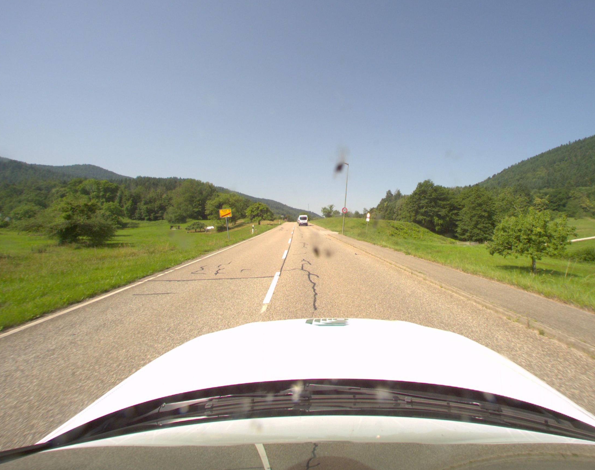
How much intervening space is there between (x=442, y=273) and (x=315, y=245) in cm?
997

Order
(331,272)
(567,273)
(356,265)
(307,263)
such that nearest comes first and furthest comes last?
1. (331,272)
2. (356,265)
3. (307,263)
4. (567,273)

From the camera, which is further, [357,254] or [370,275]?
[357,254]

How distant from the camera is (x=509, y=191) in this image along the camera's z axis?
50570 millimetres

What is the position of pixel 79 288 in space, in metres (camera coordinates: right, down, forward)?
(-4.87, 1.17, 6.59)

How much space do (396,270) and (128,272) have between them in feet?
27.6

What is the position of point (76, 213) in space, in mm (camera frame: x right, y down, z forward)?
(-34115, -3488, 44919)

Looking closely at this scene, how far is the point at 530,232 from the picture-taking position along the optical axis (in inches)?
721

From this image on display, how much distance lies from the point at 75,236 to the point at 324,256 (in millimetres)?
57659

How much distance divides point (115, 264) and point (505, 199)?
66799mm

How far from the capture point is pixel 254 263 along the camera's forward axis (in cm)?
998

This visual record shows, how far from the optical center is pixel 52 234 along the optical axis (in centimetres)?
4975

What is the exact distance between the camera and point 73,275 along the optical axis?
351 inches

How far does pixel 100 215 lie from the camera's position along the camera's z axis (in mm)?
46401

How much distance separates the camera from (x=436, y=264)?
27.1ft

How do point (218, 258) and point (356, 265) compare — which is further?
point (218, 258)

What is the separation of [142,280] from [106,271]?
2.78m

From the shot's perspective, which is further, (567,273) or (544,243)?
(567,273)

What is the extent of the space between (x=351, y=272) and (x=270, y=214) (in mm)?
62162

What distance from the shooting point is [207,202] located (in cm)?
7907

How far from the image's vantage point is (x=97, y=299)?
6.00 metres

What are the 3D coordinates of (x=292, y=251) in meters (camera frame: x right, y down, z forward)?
(-0.18, 0.80, 13.24)

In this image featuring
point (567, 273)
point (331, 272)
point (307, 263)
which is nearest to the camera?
point (331, 272)
